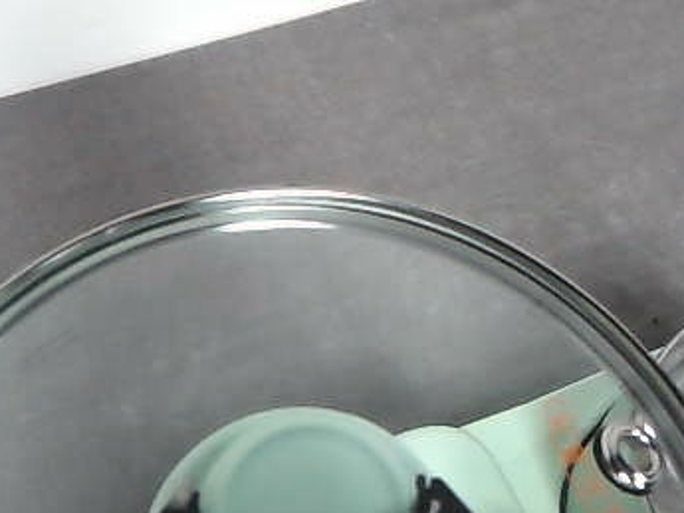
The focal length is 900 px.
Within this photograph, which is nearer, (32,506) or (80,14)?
(32,506)

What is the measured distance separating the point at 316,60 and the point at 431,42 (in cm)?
7.9

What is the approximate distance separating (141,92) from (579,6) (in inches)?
12.03

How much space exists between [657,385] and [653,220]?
0.41 meters

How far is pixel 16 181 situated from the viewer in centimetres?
52.7

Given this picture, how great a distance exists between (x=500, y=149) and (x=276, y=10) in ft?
0.57

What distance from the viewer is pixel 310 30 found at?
0.61 m

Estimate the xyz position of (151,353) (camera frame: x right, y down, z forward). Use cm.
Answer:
(-3.8, 1.9, 17.7)

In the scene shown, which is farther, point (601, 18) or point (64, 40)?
point (601, 18)

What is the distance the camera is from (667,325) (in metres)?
0.51

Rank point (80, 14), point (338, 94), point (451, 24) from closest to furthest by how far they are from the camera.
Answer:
point (80, 14) → point (338, 94) → point (451, 24)

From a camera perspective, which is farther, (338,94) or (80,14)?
(338,94)

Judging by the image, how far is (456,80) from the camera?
0.59m

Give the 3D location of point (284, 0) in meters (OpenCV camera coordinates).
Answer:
(-0.038, -0.167, 0.597)

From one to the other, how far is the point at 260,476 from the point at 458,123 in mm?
486

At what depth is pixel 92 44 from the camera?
55.6cm

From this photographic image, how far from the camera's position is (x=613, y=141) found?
57.9 centimetres

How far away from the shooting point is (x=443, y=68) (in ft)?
1.97

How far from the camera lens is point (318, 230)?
18.0 centimetres

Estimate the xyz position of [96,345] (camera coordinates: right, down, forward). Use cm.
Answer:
(-4.7, 1.7, 17.1)

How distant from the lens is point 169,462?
0.589 feet

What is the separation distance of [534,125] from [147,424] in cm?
44.9

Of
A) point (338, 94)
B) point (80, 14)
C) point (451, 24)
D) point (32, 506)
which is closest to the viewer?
point (32, 506)
